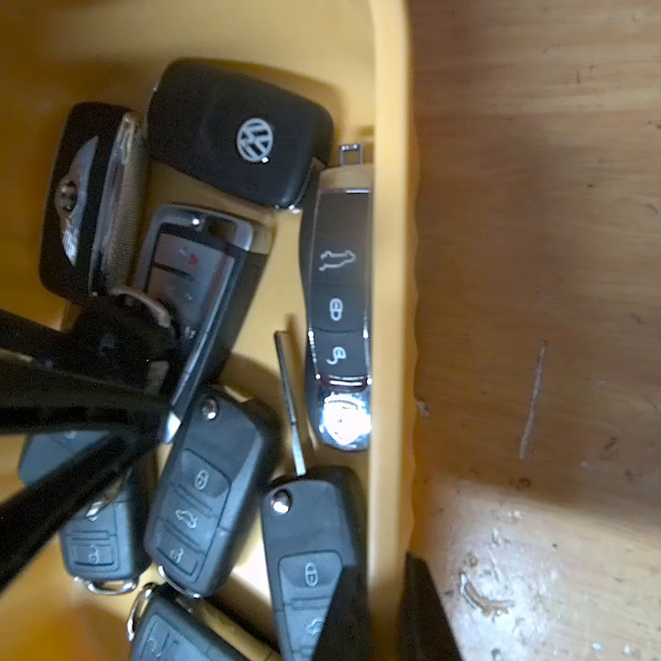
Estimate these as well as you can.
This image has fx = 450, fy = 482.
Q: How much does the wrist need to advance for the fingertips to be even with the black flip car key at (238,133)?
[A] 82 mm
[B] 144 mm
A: [A]
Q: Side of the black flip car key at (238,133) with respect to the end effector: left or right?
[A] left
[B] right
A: [A]
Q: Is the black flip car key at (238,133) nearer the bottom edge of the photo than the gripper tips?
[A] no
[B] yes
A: [A]
